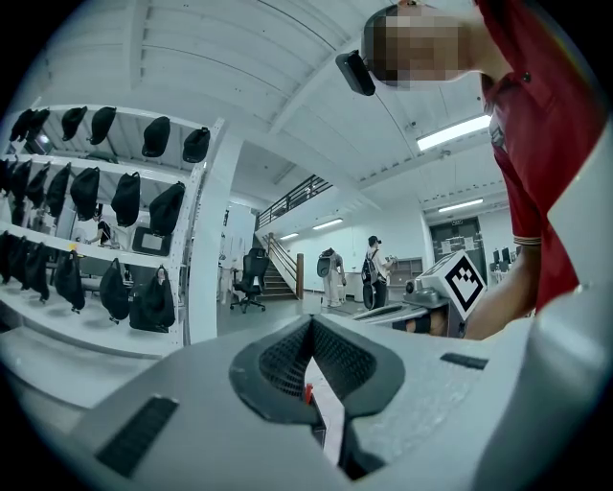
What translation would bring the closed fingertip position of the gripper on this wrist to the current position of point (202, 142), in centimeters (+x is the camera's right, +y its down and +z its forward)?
(-59.9, -62.8, 49.6)

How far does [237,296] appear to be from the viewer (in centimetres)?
311.4

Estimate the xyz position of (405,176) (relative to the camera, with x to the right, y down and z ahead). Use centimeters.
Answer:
(203.9, -141.1, 252.1)

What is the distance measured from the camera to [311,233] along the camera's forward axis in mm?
5332

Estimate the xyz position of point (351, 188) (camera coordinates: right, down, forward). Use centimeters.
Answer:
(89.3, -113.4, 274.6)

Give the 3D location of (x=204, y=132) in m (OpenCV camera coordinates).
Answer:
(-0.617, -0.668, 0.625)

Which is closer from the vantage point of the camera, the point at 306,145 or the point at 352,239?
the point at 306,145

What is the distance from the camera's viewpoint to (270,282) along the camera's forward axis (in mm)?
3778

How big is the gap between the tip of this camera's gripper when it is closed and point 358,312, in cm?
299.1

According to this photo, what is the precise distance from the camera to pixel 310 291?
4.646 meters

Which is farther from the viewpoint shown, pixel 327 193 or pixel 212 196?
pixel 327 193

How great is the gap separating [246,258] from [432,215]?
5.758 metres

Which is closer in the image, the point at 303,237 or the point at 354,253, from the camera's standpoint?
the point at 354,253

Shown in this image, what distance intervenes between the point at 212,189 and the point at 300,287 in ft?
11.223

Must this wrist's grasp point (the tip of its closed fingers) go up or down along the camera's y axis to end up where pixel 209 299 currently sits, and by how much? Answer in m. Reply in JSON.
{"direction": "down", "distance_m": 0.399}

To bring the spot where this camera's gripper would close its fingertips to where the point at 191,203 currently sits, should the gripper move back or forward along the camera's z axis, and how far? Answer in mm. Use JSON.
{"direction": "forward", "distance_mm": 511}

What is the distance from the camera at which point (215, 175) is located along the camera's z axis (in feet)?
3.690

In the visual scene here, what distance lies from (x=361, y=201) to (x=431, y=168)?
1.837 metres

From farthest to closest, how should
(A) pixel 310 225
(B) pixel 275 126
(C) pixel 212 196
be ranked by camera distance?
(A) pixel 310 225 → (B) pixel 275 126 → (C) pixel 212 196

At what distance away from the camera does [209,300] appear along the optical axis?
3.313 ft

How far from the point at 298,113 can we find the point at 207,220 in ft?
5.533

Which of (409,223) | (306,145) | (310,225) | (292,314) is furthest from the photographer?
(310,225)

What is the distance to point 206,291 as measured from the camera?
1.000 metres

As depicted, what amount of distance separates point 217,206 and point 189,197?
1.886 feet

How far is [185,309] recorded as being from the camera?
777 millimetres

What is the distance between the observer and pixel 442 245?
4122mm

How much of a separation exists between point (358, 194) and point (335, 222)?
1.589m
